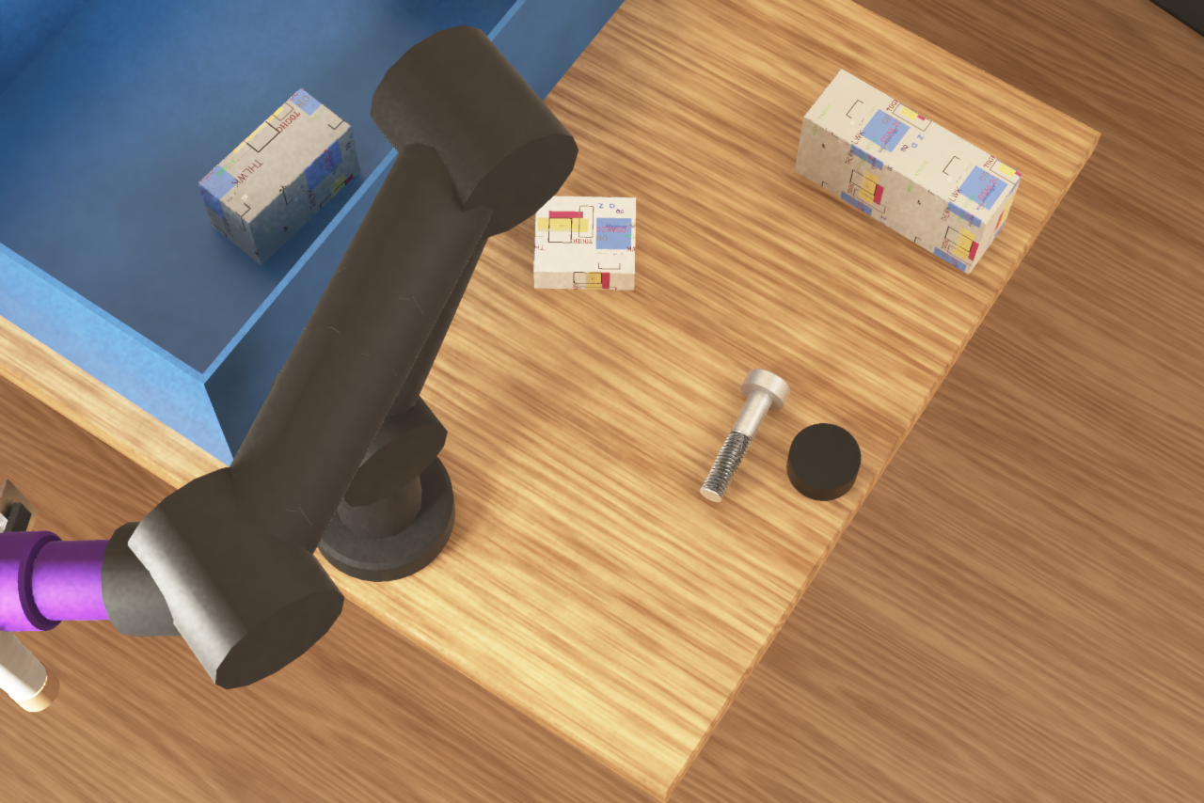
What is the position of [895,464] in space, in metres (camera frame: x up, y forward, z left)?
(-0.078, 2.584, -0.360)

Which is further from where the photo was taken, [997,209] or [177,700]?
[177,700]

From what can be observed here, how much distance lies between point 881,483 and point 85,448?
97.6cm

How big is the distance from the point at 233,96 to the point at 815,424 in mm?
591

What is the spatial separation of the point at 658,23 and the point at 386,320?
0.729 meters

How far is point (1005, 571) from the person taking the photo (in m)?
2.527

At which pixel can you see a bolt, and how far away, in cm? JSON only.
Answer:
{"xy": [745, 428], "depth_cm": 169.2}

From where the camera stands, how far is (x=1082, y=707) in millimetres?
2458

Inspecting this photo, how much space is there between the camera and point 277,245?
5.841 ft

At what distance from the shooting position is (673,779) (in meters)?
1.602

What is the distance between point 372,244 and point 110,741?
1348 mm

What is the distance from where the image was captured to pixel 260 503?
3.996ft

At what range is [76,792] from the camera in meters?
2.412

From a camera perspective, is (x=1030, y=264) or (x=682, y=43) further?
(x=1030, y=264)

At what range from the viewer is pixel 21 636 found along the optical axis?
2489 millimetres

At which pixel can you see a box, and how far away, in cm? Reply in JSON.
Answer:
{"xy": [585, 244], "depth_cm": 175.9}

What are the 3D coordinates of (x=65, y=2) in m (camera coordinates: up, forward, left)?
(0.352, 1.860, 0.473)

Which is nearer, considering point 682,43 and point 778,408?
point 778,408

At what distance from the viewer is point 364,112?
1845 mm
